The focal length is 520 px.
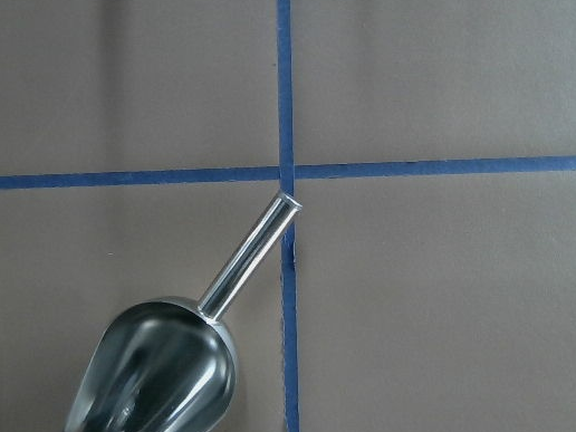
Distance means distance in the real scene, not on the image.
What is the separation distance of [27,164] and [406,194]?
287mm

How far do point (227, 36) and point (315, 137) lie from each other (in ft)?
0.332

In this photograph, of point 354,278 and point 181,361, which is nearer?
point 181,361

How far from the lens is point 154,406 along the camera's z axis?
0.345 metres

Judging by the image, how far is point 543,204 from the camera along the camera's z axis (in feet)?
1.225

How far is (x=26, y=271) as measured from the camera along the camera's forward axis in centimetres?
38.6

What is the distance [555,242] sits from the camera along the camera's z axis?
37.2 centimetres

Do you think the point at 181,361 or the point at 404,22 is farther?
the point at 404,22

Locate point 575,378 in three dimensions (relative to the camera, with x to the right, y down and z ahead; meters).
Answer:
(0.202, 0.115, 0.368)

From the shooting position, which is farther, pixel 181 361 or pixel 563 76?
pixel 563 76

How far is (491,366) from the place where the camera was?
371mm

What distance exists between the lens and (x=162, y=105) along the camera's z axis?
15.21 inches

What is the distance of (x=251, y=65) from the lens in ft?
1.262

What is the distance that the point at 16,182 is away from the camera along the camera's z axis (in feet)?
1.276

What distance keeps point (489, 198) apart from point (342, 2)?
17.8cm

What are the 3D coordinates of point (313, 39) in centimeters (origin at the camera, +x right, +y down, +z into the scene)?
(1.8, -13.0, 38.3)

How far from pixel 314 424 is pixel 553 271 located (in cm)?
20.2

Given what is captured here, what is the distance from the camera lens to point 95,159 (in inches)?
15.24

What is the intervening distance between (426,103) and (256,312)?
0.644ft

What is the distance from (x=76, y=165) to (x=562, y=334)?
0.375 metres

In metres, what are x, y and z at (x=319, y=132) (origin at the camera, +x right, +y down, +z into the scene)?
(0.023, -0.061, 0.381)
